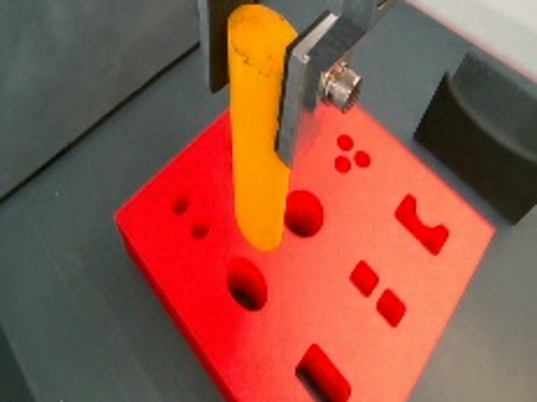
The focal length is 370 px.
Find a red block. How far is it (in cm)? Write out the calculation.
Position in the image: (319, 342)
Edge pixels: (210, 373), (421, 163)
Apparent span = √((421 − 210)² + (373 − 163)²) = 298 px
True span ≈ 23.1 cm
Distance = focal length × true span / apparent span = 370 × 23.1 / 298 = 28.7 cm
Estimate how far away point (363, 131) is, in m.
0.35
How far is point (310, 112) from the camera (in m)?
0.12
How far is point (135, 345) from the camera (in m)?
0.31
